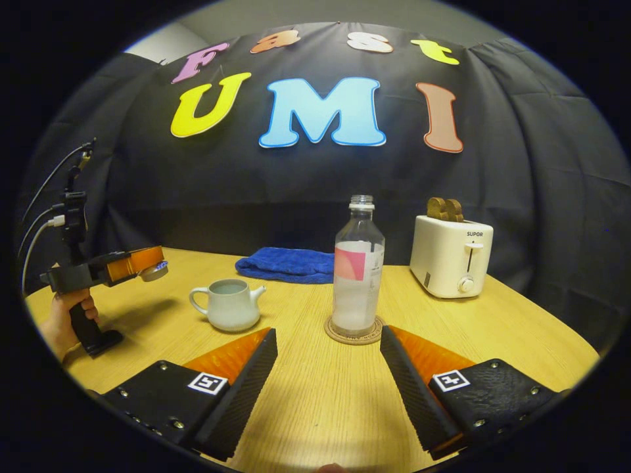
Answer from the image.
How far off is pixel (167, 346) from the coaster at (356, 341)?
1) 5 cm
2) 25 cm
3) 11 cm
2)
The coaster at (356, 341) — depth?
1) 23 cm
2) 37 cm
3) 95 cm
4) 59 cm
1)
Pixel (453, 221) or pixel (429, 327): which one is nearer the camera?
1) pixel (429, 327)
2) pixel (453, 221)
1)
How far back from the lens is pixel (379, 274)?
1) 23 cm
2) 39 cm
1)
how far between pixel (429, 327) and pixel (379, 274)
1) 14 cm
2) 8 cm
1)
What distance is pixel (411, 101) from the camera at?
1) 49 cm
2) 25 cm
1)
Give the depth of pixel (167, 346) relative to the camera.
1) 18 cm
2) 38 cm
1)
